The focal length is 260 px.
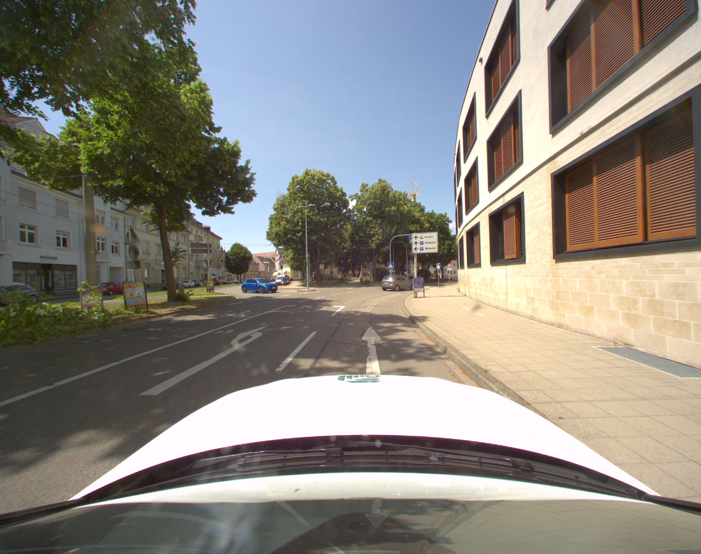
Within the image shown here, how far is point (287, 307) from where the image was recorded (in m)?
13.4

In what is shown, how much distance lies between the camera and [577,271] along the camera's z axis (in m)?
5.64

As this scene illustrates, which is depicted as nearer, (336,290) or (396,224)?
(336,290)

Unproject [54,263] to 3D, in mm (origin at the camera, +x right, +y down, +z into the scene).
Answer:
(-29997, -1208, 26147)

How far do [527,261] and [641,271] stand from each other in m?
3.51

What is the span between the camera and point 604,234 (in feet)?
16.8

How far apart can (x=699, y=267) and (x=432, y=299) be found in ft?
37.6

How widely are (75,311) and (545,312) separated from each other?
13.6m

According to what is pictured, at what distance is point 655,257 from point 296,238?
33.1 m

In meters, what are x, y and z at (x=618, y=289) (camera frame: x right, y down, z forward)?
(4.68, 0.24, 4.66)

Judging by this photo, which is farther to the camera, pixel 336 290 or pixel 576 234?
pixel 336 290

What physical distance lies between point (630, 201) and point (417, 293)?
615 inches

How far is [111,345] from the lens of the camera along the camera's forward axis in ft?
20.1

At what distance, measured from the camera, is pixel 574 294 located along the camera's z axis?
578cm

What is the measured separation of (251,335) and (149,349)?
7.07 feet

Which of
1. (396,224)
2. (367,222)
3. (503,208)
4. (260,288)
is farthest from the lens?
(396,224)

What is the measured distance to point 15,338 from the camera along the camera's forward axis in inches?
244

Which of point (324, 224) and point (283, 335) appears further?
point (324, 224)

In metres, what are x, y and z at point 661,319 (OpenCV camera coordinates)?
(4.63, 0.66, 3.96)

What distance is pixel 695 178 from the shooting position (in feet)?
11.1

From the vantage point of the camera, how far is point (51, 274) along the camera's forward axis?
2613 cm

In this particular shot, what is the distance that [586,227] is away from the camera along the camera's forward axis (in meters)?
5.66

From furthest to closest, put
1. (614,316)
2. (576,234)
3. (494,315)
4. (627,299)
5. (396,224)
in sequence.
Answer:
(396,224)
(494,315)
(576,234)
(614,316)
(627,299)
